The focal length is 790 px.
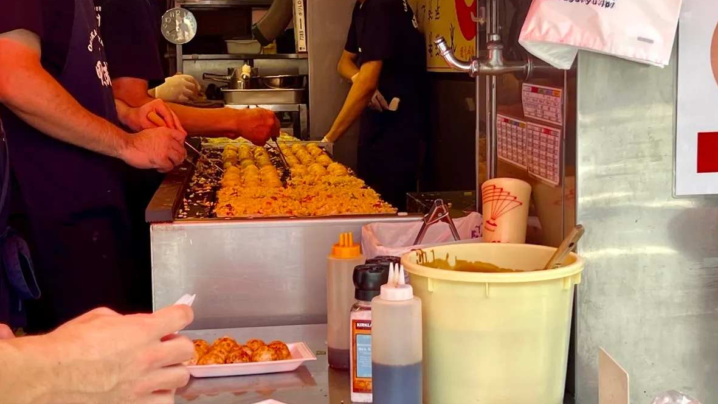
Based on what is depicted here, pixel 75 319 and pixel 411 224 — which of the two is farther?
pixel 411 224

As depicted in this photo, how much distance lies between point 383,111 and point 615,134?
10.3 feet

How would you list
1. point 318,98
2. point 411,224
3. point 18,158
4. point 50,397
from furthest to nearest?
1. point 318,98
2. point 18,158
3. point 411,224
4. point 50,397

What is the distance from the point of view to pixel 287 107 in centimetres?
593

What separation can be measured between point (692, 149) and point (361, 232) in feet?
2.80

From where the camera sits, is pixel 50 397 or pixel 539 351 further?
pixel 539 351

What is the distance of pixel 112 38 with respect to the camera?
9.77 ft

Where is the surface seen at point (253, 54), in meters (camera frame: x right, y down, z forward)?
(-0.88, -1.23, 6.62)

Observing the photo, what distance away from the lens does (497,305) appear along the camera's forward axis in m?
1.12

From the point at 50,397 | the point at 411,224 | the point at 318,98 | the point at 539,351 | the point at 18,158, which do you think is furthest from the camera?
the point at 318,98

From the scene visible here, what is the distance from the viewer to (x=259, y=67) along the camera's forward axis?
6770 mm

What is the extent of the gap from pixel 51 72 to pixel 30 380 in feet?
5.38

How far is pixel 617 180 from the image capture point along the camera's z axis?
1.29 metres

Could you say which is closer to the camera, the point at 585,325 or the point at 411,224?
the point at 585,325

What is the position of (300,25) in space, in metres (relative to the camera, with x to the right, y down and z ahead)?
(-0.45, -1.35, 6.08)

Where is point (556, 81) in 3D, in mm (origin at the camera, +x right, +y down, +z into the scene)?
(335, -204, 1343)

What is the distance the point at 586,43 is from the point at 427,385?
57 cm

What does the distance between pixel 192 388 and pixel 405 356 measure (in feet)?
1.38

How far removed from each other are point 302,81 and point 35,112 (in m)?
4.17

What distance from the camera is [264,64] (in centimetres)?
677

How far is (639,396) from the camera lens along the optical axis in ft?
4.43

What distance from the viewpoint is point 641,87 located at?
50.5 inches

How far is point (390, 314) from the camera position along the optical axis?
1107 mm
